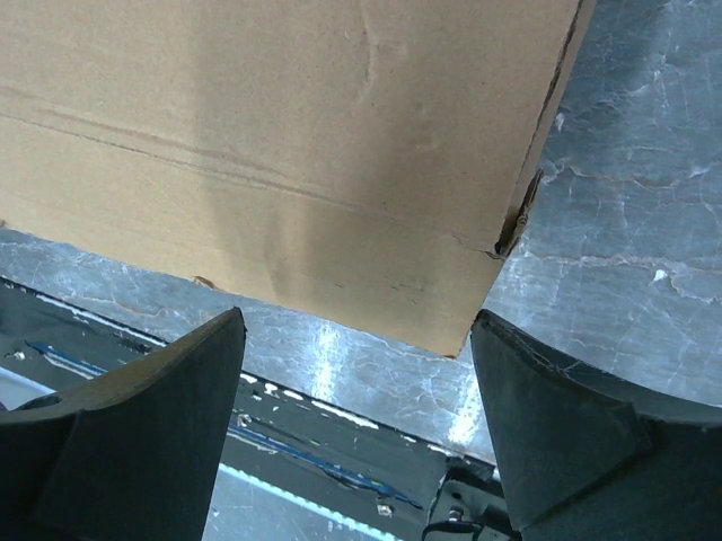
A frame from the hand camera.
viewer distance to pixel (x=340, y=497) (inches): 13.3
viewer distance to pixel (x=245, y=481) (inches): 14.8
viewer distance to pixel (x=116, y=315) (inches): 13.0
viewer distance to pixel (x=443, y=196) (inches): 4.3
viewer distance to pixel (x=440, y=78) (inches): 3.9
